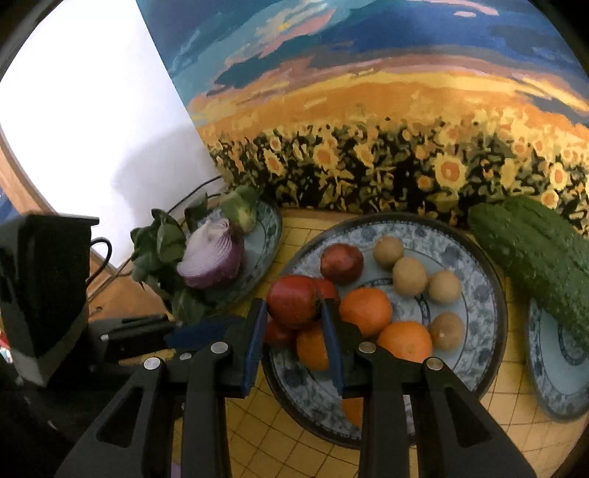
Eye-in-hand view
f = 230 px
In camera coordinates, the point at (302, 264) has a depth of 0.188 m.
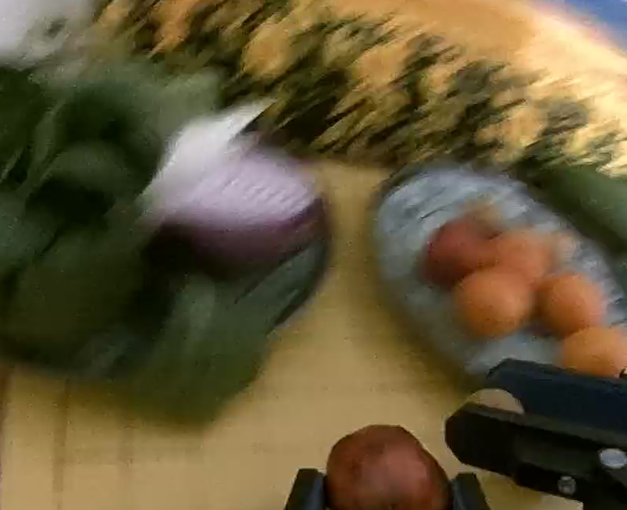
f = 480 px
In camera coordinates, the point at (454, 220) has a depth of 0.220 m.
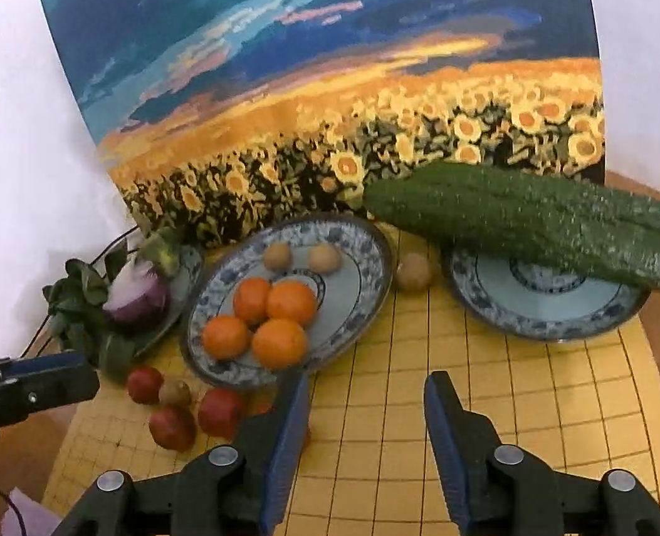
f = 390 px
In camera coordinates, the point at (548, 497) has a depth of 0.055 m.
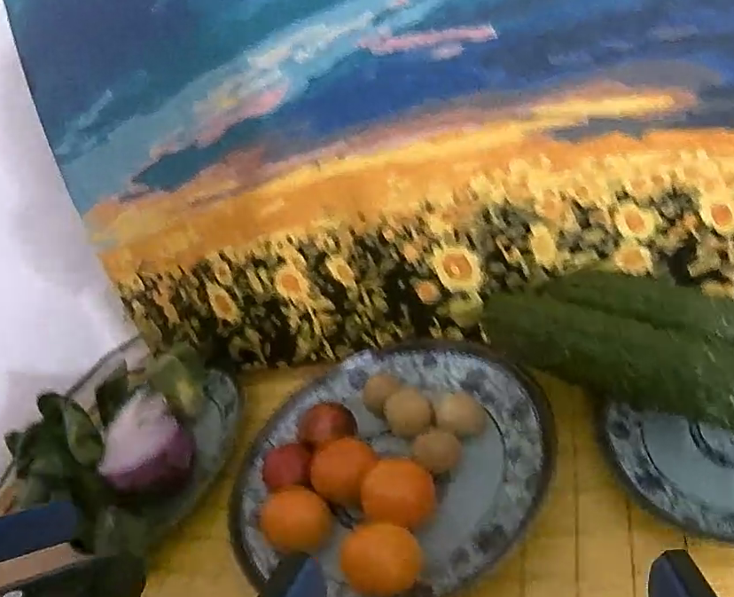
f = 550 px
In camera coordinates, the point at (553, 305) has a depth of 0.250 m.
